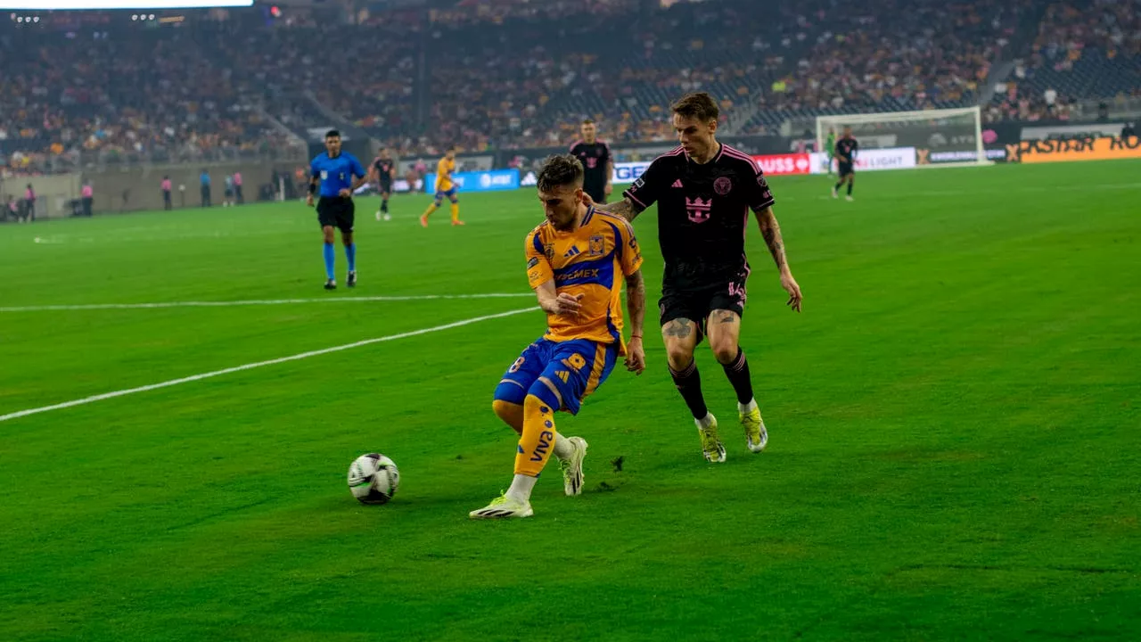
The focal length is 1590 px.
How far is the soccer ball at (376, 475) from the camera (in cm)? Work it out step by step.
Edge pixels: (346, 478), (400, 478)
Actual span ≈ 27.3 cm
Span in the image = 400 - 346 = 54 px
Depth = focal length * actual span / span in the image = 1590 * 27.3 / 54 = 803.8 cm
